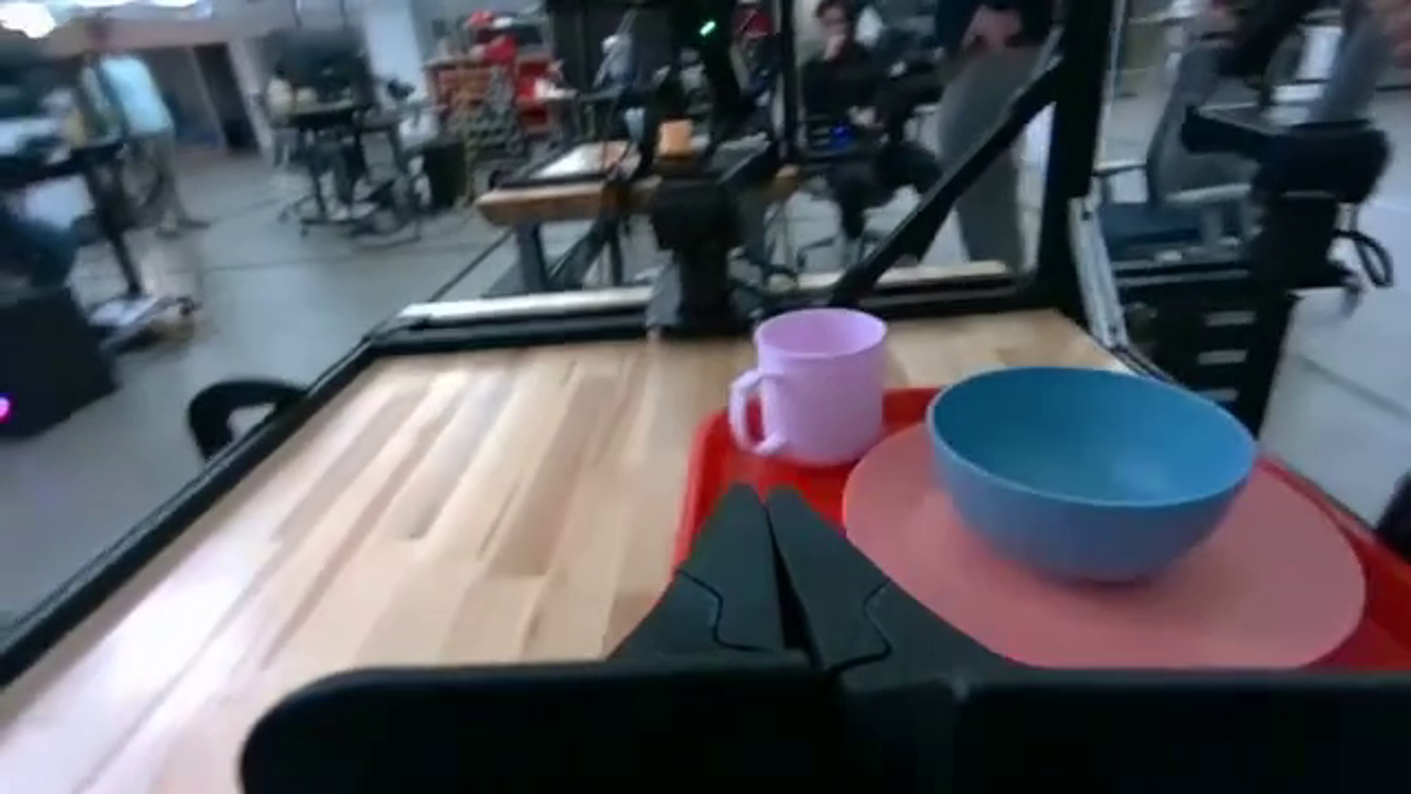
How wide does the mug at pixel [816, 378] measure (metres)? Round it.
Looks like 0.10 m.
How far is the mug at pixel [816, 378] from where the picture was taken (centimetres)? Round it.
Maybe 45 cm.
